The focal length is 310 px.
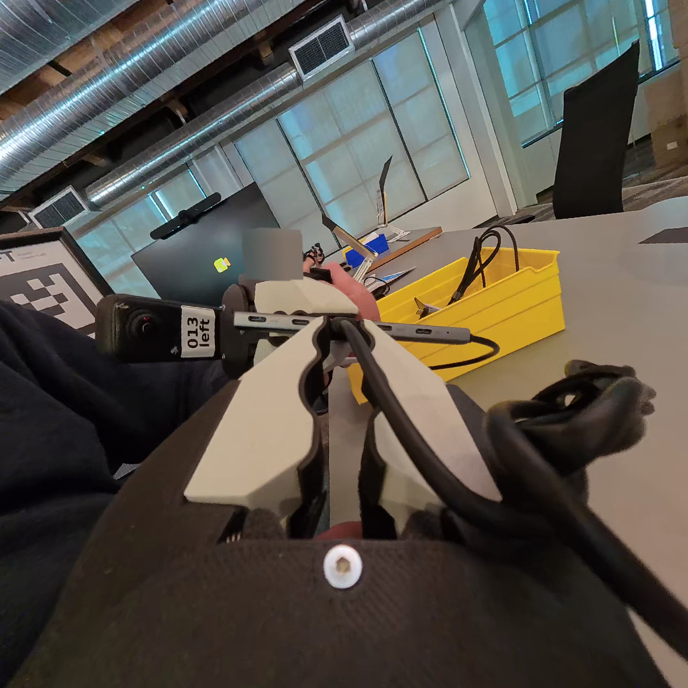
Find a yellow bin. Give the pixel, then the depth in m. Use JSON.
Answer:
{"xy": [493, 301], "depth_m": 0.383}

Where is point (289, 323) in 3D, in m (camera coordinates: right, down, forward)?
(-0.029, -0.010, 0.164)

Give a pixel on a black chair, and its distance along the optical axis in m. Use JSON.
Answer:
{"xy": [590, 152], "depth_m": 1.034}

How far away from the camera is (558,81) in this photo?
4.574 m

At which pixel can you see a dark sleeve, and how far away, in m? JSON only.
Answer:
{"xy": [28, 402], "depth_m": 0.271}

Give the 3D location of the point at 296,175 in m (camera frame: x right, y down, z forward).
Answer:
(-0.736, -2.560, 4.853)

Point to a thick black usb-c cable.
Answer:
[401, 424]

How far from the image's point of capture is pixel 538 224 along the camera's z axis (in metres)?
0.957

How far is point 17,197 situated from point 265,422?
18.360 feet

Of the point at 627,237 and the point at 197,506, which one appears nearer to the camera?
the point at 197,506

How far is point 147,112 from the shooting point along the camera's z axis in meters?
3.514

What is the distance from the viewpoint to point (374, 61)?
4.477 metres

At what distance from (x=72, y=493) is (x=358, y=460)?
0.272 meters

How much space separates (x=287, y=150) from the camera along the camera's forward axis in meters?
4.745

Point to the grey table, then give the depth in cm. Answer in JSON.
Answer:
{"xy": [635, 342], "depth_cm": 32.9}

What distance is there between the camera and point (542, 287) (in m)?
0.379

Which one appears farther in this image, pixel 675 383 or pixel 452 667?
pixel 675 383

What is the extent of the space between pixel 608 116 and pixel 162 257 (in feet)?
13.057

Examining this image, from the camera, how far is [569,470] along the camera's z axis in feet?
0.181

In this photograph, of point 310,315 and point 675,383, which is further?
point 675,383

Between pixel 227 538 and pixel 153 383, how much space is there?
40.7cm

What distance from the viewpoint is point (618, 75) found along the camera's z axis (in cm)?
88.7

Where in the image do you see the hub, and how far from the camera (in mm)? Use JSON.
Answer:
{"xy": [405, 329], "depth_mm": 161}
